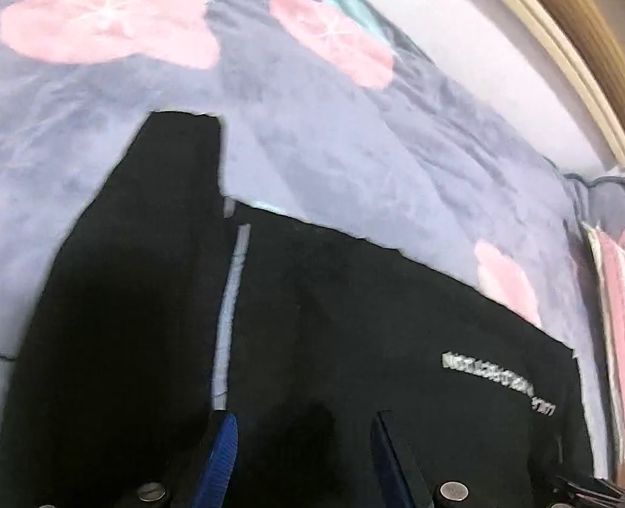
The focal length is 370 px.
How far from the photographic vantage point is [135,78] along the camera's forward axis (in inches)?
9.42

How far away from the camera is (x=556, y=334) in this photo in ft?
1.528

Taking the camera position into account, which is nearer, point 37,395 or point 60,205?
point 37,395

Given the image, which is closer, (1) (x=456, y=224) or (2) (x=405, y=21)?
(1) (x=456, y=224)

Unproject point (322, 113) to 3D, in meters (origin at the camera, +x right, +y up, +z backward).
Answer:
(0.010, 0.139, -0.347)

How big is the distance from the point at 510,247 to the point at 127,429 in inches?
20.20

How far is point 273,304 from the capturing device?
0.509 ft

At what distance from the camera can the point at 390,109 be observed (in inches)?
17.18

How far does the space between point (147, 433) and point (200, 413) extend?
21mm

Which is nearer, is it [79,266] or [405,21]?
[79,266]

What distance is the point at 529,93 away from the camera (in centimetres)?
62.7

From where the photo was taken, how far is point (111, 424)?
95mm

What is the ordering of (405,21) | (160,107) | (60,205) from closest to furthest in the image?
(60,205)
(160,107)
(405,21)

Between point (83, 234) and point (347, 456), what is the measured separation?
13.3cm

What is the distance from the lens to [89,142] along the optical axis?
19.8 cm

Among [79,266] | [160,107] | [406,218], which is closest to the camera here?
[79,266]

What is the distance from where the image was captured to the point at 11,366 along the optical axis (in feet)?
0.409

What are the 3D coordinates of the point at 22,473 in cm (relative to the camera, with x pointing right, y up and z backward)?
(-9.2, -6.3, -7.4)

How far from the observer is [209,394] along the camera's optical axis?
0.122 metres

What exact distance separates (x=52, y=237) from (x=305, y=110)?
0.246 m

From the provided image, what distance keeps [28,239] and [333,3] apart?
0.524 m

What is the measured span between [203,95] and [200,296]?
0.198m

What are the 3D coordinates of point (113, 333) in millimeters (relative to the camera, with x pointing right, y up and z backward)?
(-66, -24, -109)
